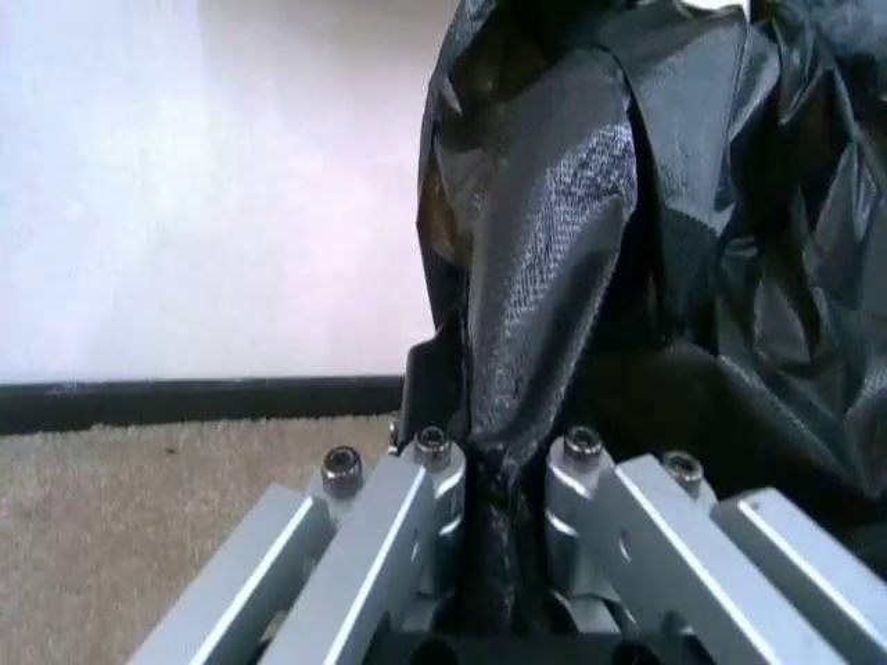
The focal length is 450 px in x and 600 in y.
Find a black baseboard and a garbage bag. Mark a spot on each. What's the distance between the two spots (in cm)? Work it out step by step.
Black baseboard: pixel (57, 408), depth: about 46.0 cm
Garbage bag: pixel (654, 291), depth: about 11.8 cm
Difference in the image plane: about 45.9 cm
Depth difference = 46.0 - 11.8 = 34.2 cm
Distance = sqrt(difference in the image plane^2 + depth difference^2) = sqrt(45.9^2 + 34.2^2) = 57.2 cm
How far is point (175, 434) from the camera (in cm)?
51.1
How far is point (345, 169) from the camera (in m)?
0.423
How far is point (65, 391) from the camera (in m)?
0.457
